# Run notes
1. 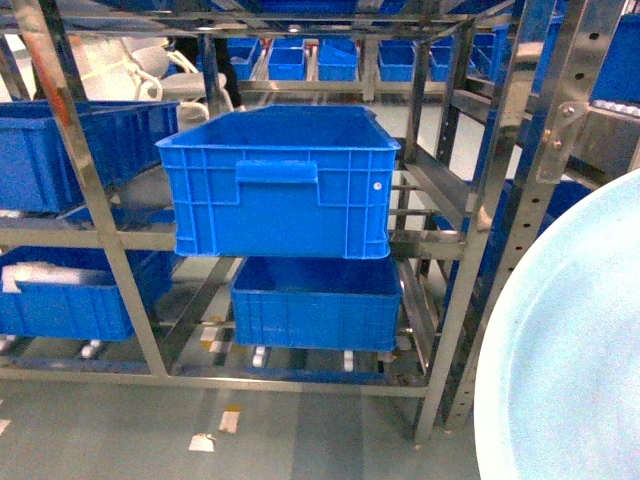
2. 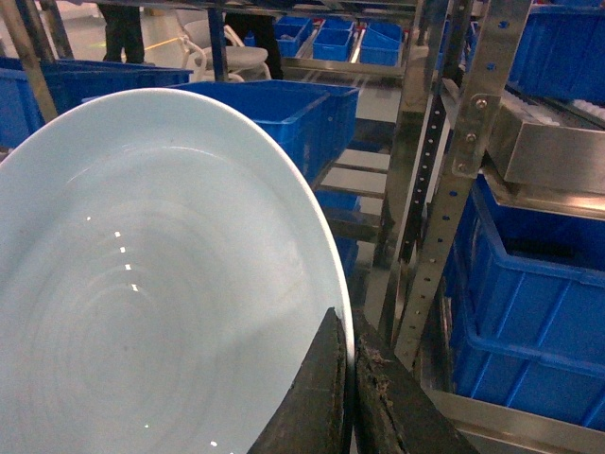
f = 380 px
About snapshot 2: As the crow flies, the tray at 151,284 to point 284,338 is 56 mm.
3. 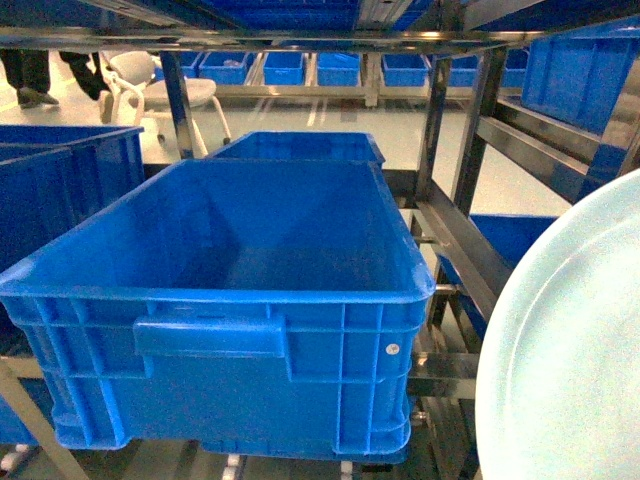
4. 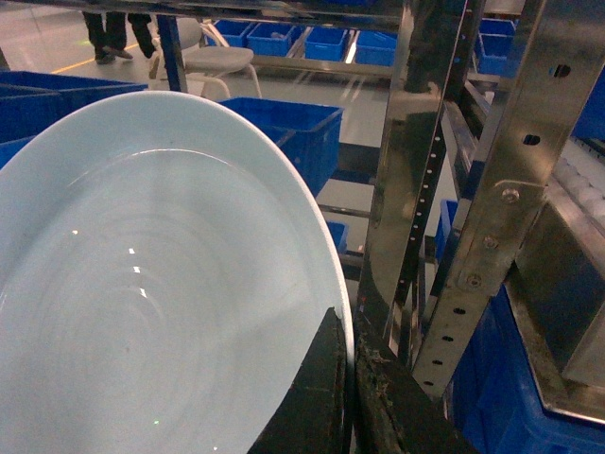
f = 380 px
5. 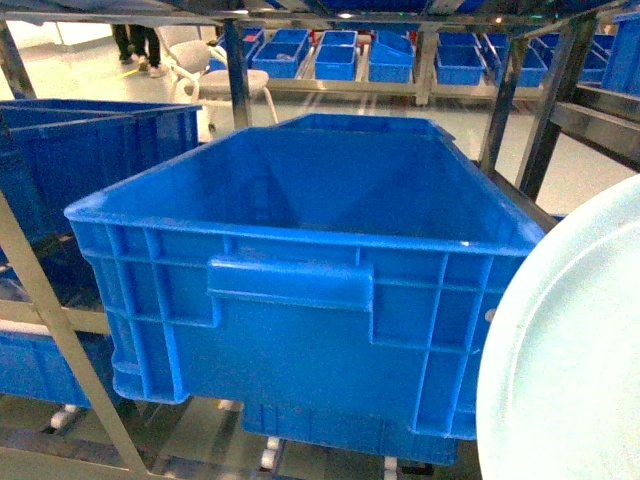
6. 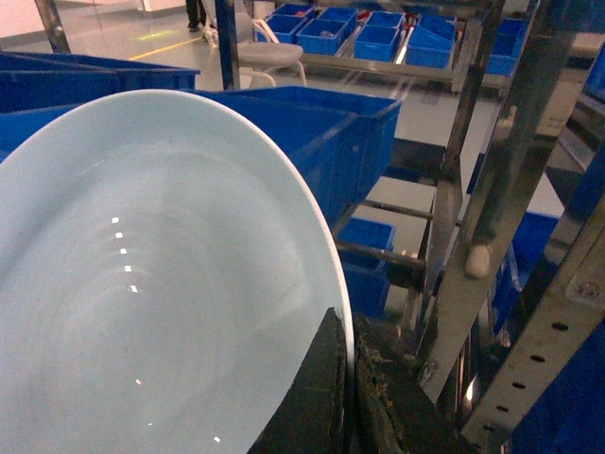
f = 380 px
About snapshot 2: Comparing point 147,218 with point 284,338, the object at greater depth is point 147,218.
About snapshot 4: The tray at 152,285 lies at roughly 138 mm from the camera.
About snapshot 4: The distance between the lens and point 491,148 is 309 mm.
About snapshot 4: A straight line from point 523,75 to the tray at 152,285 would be 281 mm long.
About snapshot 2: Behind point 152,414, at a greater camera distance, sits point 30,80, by 624 mm.
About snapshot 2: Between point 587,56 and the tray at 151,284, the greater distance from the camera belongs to point 587,56.
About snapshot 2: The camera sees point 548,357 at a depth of 666 mm.
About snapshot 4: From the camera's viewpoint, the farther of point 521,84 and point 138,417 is point 521,84.
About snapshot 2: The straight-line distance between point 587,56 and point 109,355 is 1095 mm.
